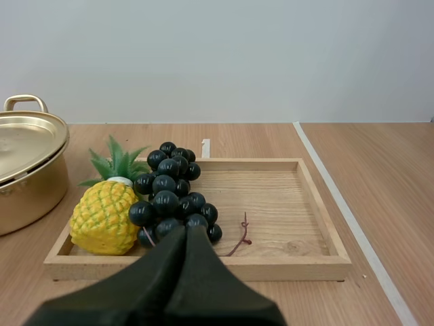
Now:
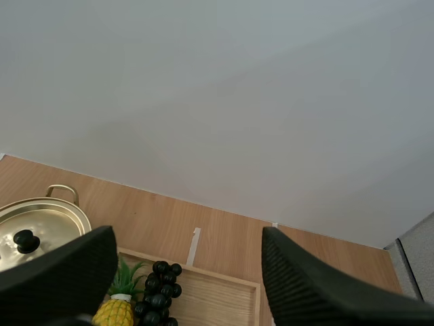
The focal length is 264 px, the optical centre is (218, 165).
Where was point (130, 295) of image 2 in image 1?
[130, 179]
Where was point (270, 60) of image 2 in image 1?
out of view
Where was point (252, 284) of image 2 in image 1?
[291, 159]
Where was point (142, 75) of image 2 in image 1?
out of view
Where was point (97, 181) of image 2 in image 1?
[77, 126]
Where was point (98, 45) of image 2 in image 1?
out of view
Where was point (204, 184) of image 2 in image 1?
[200, 85]
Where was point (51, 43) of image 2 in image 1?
out of view
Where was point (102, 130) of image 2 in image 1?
[66, 39]
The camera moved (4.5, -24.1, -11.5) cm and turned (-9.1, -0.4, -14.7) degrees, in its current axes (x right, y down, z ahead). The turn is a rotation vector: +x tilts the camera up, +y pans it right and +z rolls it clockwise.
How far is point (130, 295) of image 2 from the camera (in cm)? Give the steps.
Same point in image 1: (130, 179)
Lens distortion: small
With the camera's turn undone = (130, 179) rotated by (9.1, 0.4, 14.7) degrees = (136, 115)
Disparity in y = 115 - 295 = -180 px
Pixels from centre = 115 - 165 = -50 px
Depth = (focal length * move down - pixels from centre * move ahead) / disparity = (264 * (-24.1) - (-50) * (-11.5)) / (-180) = (-6362.4 - 575) / (-180) = -6937.4 / (-180) = 38.5 cm
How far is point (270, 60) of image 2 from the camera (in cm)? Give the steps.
Same point in image 1: out of view, so can't triangulate
Depth by eye ~ 34.1 cm
